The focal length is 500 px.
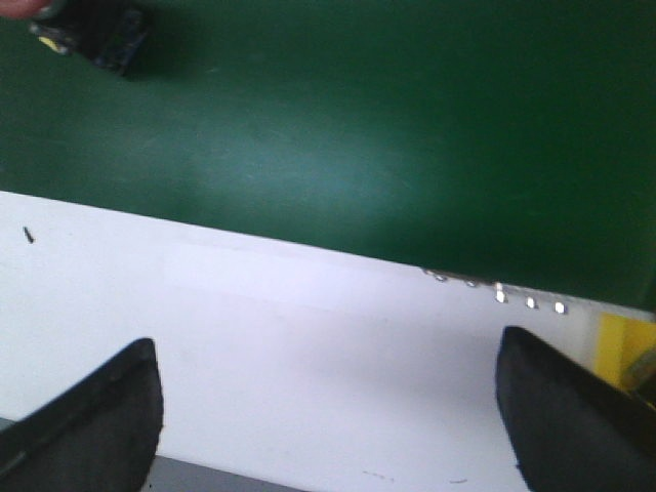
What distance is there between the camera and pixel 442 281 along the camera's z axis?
0.322 metres

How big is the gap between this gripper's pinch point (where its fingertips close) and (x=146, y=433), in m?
0.042

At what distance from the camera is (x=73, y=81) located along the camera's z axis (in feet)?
0.925

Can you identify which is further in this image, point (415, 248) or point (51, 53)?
point (51, 53)

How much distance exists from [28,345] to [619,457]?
0.389 metres

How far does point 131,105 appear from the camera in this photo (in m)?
0.275

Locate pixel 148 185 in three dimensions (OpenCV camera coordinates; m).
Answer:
(-0.095, -0.027, 0.274)

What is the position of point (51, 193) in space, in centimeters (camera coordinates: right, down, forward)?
(-15.1, -2.3, 28.2)

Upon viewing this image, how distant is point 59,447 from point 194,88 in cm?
22.6

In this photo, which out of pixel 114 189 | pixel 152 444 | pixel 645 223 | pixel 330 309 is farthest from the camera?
pixel 330 309

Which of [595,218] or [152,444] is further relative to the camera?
[595,218]

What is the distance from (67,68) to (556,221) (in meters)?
0.272

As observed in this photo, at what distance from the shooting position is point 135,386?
0.324 feet

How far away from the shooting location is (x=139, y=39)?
0.270 m

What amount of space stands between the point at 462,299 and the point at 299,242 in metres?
0.122

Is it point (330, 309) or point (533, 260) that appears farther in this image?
point (330, 309)

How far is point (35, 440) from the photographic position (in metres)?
0.074

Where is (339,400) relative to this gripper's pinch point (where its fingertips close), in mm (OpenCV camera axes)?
(7, 77, 215)

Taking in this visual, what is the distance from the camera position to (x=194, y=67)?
10.62 inches

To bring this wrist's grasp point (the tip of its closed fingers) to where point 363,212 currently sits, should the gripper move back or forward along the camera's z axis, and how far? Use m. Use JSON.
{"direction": "forward", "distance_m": 0.142}

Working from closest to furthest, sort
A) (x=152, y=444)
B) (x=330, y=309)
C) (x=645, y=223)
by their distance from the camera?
(x=152, y=444) → (x=645, y=223) → (x=330, y=309)

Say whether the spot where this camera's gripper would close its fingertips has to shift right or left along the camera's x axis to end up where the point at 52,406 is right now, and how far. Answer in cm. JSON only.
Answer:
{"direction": "left", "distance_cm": 4.7}

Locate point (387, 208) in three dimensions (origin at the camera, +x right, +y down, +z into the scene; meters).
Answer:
(0.032, -0.013, 0.256)

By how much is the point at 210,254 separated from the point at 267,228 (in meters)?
0.094

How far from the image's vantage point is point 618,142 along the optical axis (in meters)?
0.242

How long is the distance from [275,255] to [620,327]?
0.207m

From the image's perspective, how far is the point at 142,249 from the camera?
35.1cm
